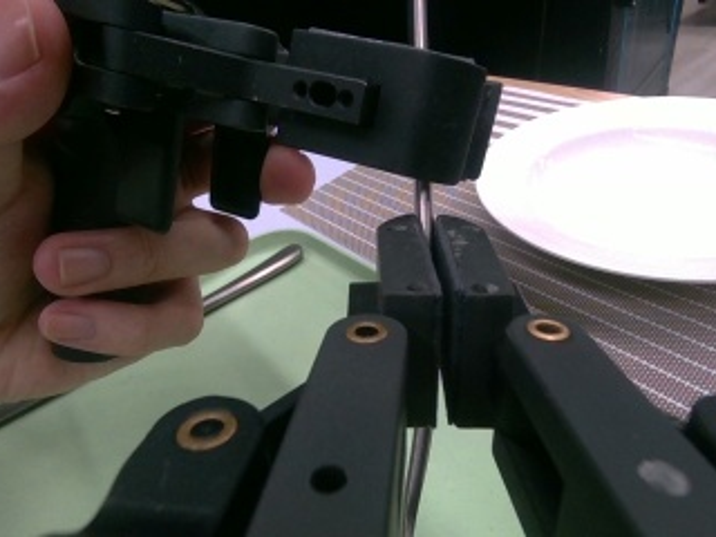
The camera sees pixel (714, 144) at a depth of 30.4cm.
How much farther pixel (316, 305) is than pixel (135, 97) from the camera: 19.0cm.
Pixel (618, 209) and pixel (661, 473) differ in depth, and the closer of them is pixel (661, 473).
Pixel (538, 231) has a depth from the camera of 25.4cm.
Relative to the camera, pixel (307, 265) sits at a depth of 32.0cm.
